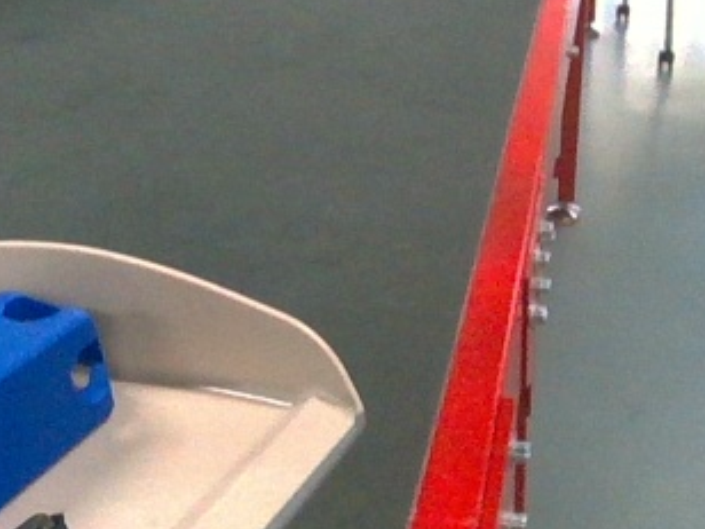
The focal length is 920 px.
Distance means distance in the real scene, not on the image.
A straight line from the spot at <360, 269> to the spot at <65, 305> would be 322 mm long.
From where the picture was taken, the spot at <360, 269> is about 631 mm away.
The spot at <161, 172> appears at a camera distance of 786 mm.
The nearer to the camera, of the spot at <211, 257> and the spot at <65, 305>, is the spot at <65, 305>.
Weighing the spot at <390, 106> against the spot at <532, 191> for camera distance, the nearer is the spot at <532, 191>.
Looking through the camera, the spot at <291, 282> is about 622 mm away.
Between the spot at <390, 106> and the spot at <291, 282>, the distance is 297 mm.
